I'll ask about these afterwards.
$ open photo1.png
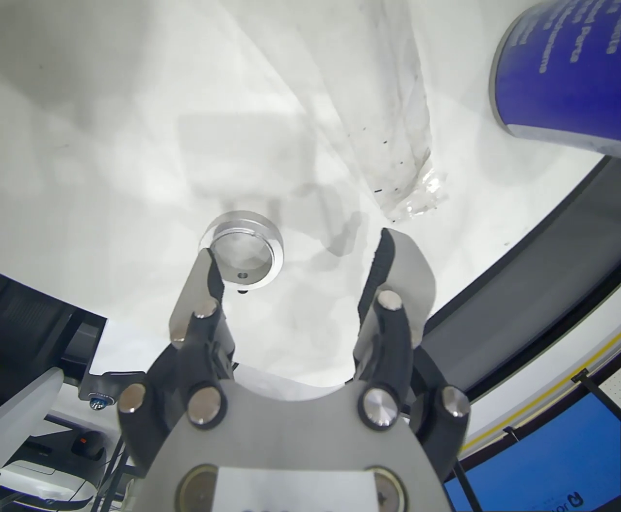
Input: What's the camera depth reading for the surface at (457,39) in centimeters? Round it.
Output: 10 cm from the camera.
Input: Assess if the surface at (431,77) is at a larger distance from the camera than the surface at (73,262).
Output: no
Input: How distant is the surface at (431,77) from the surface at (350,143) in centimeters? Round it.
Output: Approximately 5 cm.
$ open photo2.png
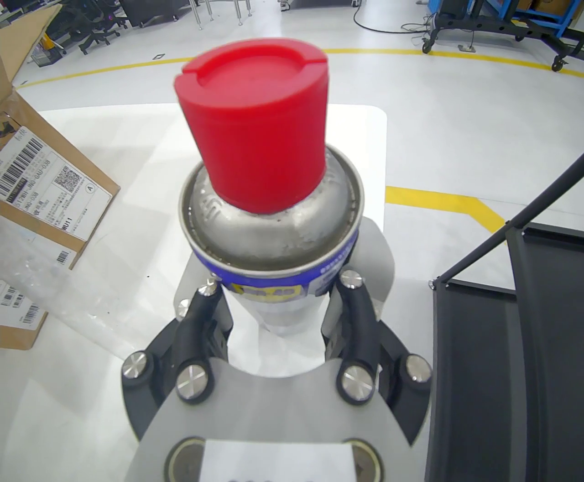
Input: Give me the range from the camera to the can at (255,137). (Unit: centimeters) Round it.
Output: 5 cm or so.
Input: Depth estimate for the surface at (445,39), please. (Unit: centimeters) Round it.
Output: I'd estimate 164 cm.
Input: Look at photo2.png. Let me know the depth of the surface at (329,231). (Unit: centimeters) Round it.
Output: Estimated at 7 cm.
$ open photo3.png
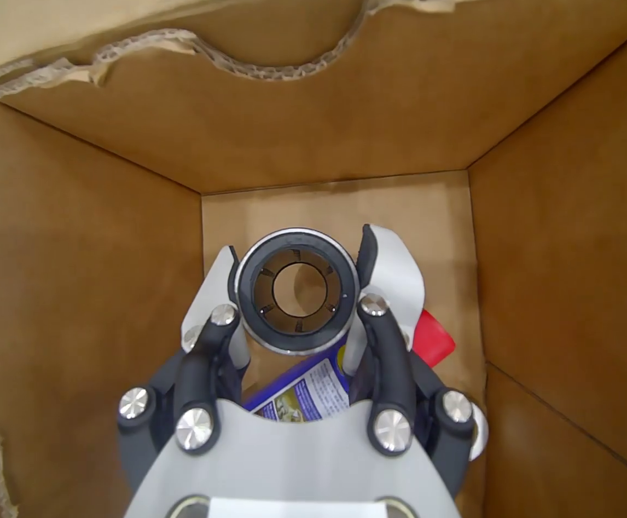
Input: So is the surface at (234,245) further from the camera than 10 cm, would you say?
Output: yes
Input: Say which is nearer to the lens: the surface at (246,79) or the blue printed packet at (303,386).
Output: I'd say the surface at (246,79).
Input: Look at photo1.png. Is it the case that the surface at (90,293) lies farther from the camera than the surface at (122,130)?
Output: yes
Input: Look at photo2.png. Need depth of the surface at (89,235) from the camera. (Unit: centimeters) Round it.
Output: 28 cm.
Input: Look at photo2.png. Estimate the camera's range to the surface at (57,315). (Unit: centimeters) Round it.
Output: Depth: 23 cm.
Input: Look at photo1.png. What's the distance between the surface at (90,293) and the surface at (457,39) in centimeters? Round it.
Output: Looks like 26 cm.
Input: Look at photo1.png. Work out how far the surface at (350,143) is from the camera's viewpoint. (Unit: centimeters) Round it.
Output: The depth is 12 cm.
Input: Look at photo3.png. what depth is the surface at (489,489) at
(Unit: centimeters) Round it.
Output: The surface at (489,489) sits about 19 cm away.
